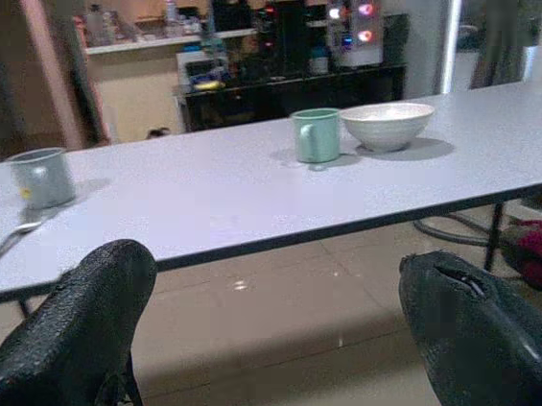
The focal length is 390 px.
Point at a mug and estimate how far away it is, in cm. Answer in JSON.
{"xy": [43, 179], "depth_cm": 57.5}
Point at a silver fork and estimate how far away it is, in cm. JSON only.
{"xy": [33, 218], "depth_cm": 57.4}
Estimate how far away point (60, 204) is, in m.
0.608
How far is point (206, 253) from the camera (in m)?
0.427
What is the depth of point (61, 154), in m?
0.593
